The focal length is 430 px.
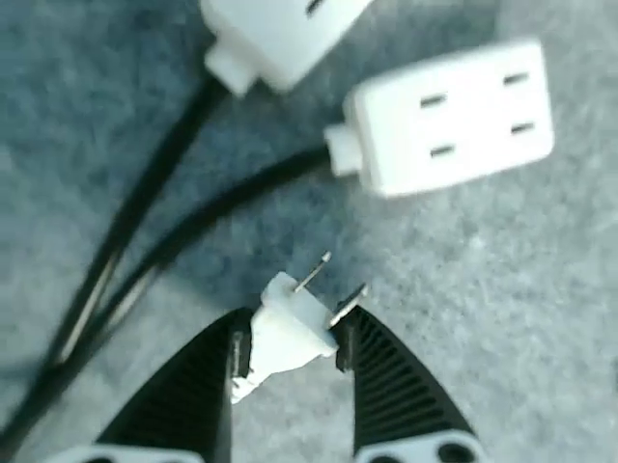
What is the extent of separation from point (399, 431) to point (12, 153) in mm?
115

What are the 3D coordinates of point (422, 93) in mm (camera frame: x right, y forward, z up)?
(25, 108, 34)

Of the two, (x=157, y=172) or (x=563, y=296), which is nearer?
(x=157, y=172)

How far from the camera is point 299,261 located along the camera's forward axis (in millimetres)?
131

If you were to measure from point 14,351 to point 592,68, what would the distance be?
0.19m

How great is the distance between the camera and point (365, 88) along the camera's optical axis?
0.11m

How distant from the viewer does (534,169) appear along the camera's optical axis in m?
0.14

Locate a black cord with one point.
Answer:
[134, 205]

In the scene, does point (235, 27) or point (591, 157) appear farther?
point (591, 157)

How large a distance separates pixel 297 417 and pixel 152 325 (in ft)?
0.18

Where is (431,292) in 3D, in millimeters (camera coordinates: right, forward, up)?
(35, 140, -20)

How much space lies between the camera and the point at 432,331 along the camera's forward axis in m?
0.14

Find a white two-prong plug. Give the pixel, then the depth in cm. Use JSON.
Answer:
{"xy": [282, 338], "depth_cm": 11.3}

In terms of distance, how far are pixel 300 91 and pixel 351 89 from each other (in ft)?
0.05

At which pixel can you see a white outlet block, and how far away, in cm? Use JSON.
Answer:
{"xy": [449, 116], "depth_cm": 11.0}

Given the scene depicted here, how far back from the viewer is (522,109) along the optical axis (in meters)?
0.11

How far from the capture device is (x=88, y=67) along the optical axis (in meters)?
0.11

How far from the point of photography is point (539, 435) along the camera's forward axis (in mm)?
157

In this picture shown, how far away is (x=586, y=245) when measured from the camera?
0.478 feet

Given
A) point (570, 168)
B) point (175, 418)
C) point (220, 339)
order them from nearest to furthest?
1. point (175, 418)
2. point (220, 339)
3. point (570, 168)
